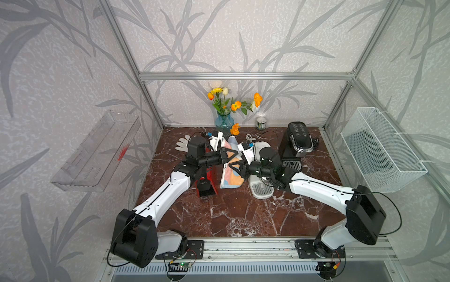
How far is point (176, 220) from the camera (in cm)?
83.5
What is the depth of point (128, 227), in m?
0.45
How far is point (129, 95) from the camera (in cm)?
91.5
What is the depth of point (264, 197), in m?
0.90
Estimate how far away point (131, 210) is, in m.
0.43
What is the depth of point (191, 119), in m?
1.23
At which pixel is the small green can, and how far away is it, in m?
(261, 123), 1.180 m
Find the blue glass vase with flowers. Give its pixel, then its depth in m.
(224, 121), 1.068 m
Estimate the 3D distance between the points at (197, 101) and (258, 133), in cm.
46.2
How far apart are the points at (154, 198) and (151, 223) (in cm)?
7.8
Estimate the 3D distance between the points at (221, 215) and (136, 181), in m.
0.53
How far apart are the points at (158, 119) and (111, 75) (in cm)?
43.7
